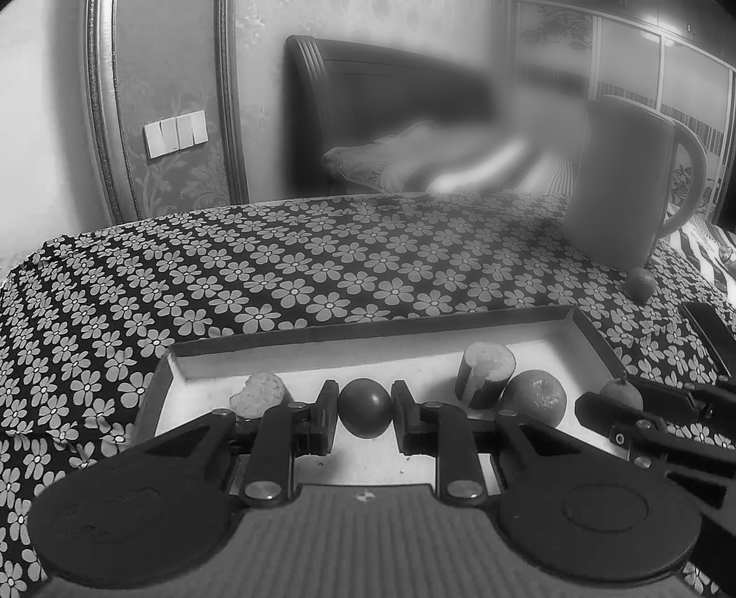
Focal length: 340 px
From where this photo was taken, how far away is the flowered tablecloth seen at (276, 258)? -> 36.8 centimeters
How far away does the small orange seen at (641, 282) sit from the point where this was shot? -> 31.4 centimeters
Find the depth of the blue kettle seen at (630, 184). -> 32.8 centimeters
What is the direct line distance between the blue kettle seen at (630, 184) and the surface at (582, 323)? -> 25.8 centimeters
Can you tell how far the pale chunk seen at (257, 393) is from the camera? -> 18.3 centimeters
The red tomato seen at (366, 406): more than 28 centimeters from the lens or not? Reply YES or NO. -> NO
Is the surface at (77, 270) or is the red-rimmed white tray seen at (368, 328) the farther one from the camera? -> The surface at (77, 270)
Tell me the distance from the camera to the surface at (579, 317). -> 24.4 centimeters
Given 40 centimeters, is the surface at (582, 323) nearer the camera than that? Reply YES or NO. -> YES
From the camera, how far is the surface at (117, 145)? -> 57.7 centimeters
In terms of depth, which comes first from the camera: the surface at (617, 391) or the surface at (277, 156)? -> The surface at (617, 391)
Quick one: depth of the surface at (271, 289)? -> 31.8 centimeters
